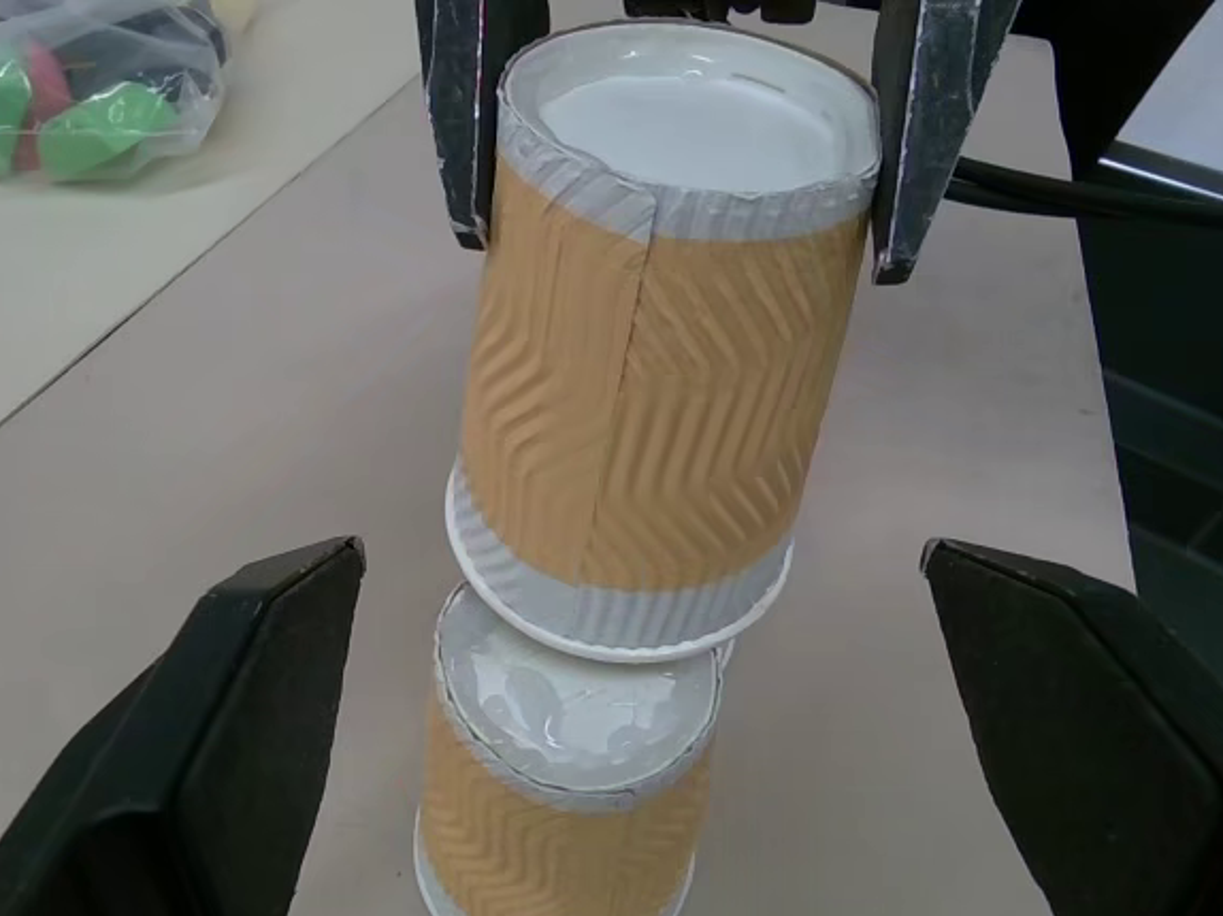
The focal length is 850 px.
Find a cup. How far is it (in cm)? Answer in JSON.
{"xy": [689, 165], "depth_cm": 9.2}
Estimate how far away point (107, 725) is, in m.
0.063
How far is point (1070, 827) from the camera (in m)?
0.075
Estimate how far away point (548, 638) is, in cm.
13.2
